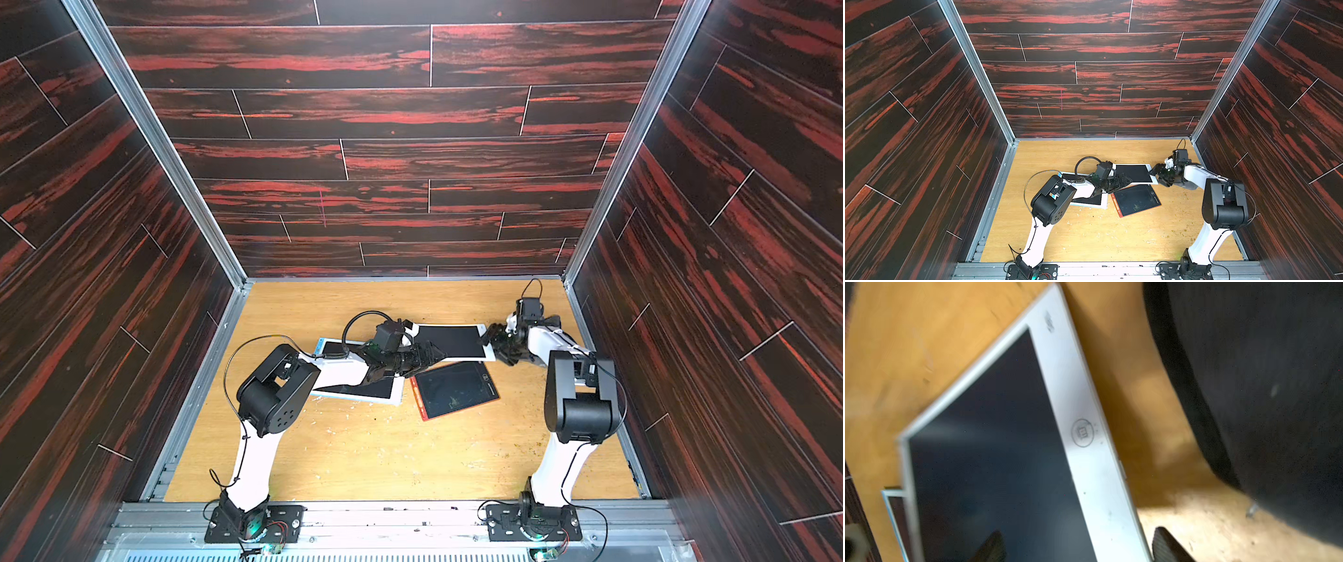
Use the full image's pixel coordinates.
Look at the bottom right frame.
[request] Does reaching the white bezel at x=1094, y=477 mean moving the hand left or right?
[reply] right
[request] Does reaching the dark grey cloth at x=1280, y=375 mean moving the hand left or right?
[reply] right
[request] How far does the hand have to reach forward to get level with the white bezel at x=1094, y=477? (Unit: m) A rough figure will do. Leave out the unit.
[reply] 0.03
